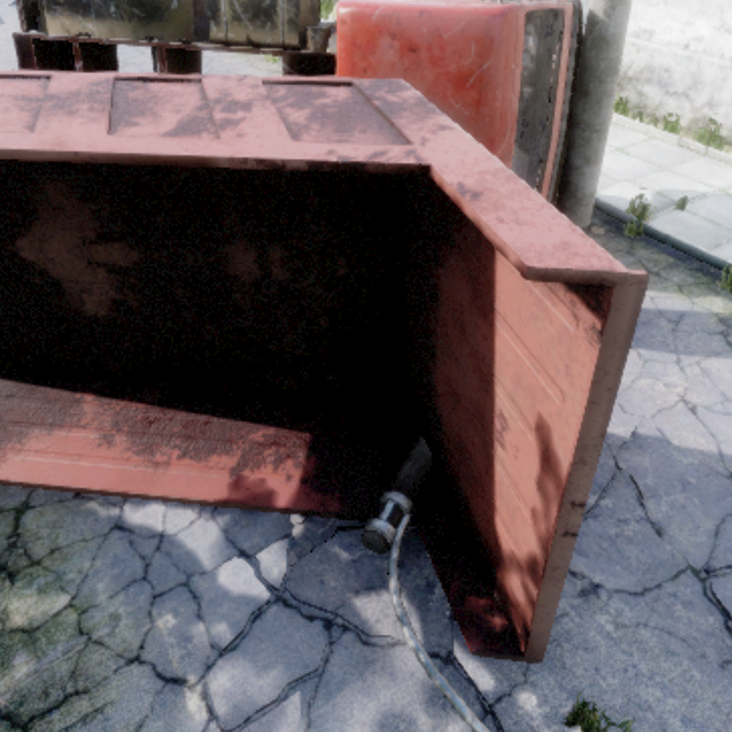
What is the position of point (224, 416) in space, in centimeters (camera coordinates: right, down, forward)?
(-133, 45, 619)

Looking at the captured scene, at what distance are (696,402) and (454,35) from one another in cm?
424

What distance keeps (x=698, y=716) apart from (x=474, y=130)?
5017 mm

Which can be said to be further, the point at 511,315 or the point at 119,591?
the point at 119,591

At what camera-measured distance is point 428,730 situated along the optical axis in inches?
168

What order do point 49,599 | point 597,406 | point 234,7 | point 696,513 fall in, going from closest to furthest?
point 597,406
point 49,599
point 696,513
point 234,7

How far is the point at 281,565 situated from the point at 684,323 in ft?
17.0

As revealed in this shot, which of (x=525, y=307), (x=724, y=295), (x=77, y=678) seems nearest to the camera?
(x=525, y=307)

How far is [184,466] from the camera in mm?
5744

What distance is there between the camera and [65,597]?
197 inches

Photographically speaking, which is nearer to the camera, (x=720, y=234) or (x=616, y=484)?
(x=616, y=484)

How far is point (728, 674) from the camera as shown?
4.45m

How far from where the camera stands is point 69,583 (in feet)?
16.7

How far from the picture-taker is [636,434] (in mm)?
5930

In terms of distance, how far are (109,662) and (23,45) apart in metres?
9.16

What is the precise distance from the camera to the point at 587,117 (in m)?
7.82

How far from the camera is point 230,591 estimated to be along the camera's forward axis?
4966mm

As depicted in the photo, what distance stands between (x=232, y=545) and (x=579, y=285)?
12.0 ft

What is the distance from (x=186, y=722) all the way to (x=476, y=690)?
6.14 feet

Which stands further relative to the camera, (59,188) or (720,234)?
(720,234)

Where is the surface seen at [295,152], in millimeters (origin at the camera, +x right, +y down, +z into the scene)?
(-381, -1175, 3423)

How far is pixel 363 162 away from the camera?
3.31 metres

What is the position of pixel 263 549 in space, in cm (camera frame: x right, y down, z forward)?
(-80, 142, 526)
